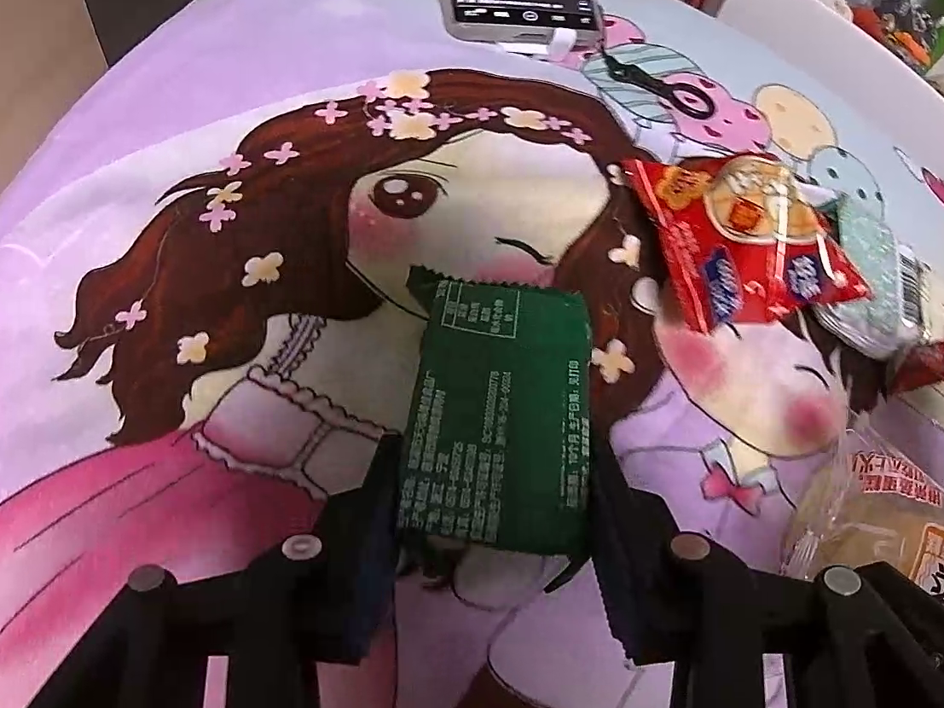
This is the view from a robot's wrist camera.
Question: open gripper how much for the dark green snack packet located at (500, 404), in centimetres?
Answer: 3.9 centimetres

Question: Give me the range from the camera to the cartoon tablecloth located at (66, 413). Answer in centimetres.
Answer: 12.0 centimetres

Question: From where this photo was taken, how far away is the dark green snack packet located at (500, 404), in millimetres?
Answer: 111 millimetres

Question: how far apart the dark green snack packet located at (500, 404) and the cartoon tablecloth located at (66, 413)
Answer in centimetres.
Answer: 13.2 centimetres

